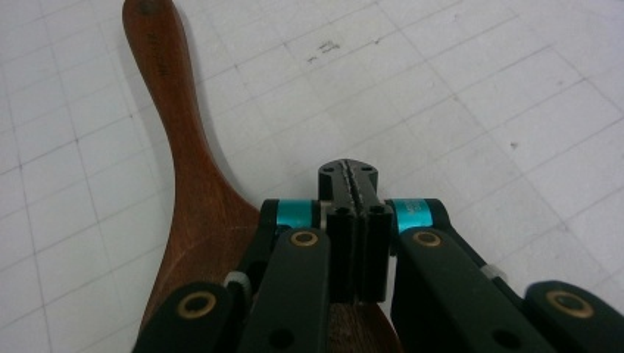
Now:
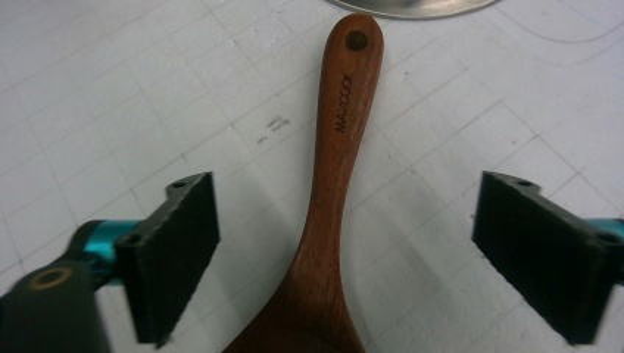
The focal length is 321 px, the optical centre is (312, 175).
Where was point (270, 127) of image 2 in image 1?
[320, 49]
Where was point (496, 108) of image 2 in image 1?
[544, 51]
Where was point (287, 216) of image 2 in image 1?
[330, 125]
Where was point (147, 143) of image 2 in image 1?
[204, 53]
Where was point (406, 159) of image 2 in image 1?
[450, 88]
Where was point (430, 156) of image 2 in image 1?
[474, 87]
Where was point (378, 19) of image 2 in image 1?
out of view
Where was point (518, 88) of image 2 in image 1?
[569, 36]
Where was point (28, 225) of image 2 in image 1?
[87, 111]
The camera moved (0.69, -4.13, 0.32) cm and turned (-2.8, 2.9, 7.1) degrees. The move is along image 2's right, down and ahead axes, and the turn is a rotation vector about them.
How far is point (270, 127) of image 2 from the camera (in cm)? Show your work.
In image 1: (320, 49)
Lens distortion: small
With the camera's turn undone = (320, 49) rotated by (2.8, -2.9, -7.1) degrees = (287, 31)
Disparity in y = 31 - 127 = -96 px
Pixels from centre = 31 - 175 = -144 px
Depth = (focal length * move down - pixels from centre * move ahead) / disparity = (321 * (-4.13) - (-144) * 0.32) / (-96) = (-1325.73 - (-46.08)) / (-96) = -1279.65 / (-96) = 13.3 cm
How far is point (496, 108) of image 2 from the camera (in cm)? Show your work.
In image 1: (544, 51)
Lens distortion: small
With the camera's turn undone = (544, 51) rotated by (2.8, -2.9, -7.1) degrees = (507, 10)
Disparity in y = 10 - 108 = -98 px
Pixels from centre = 10 - 175 = -165 px
Depth = (focal length * move down - pixels from centre * move ahead) / disparity = (321 * (-4.13) - (-165) * 0.32) / (-98) = (-1325.73 - (-52.8)) / (-98) = -1272.93 / (-98) = 13.0 cm
